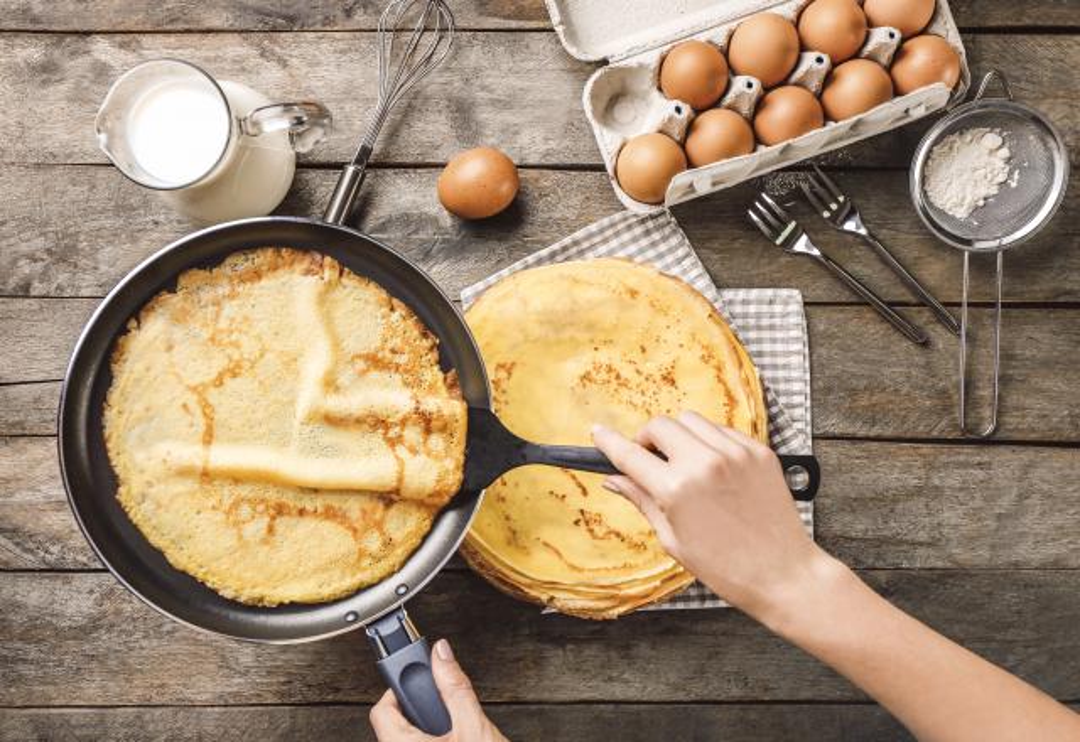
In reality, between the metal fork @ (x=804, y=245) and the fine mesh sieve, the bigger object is the fine mesh sieve.
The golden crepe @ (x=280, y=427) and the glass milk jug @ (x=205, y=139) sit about 17.7 cm from each other.
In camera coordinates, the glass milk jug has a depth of 82.1 cm.
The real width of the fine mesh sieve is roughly 8.8 cm.
